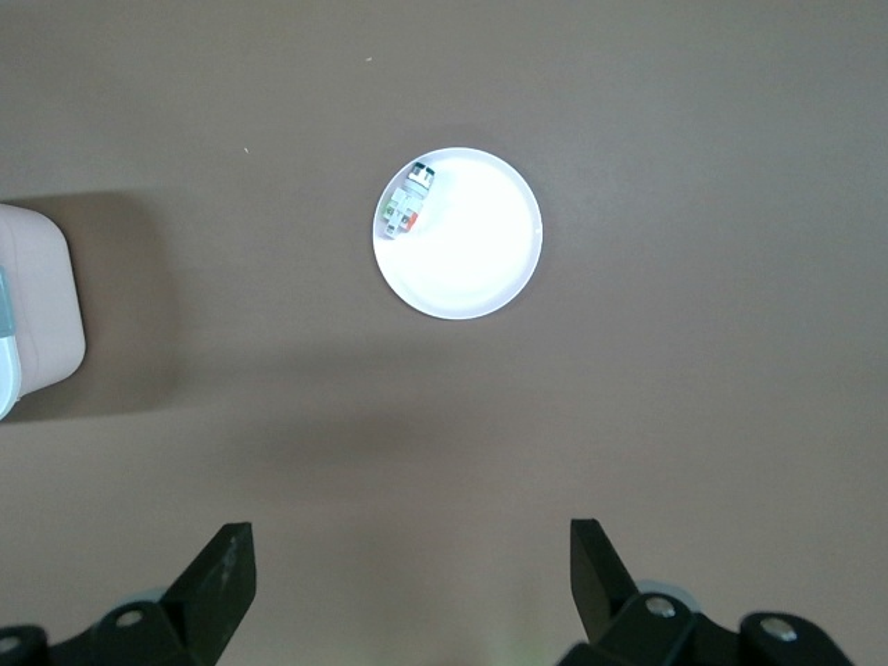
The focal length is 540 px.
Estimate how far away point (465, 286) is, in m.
0.605
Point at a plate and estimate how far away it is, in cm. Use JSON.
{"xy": [466, 257], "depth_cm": 60.1}
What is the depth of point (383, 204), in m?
0.583
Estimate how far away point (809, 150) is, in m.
0.576
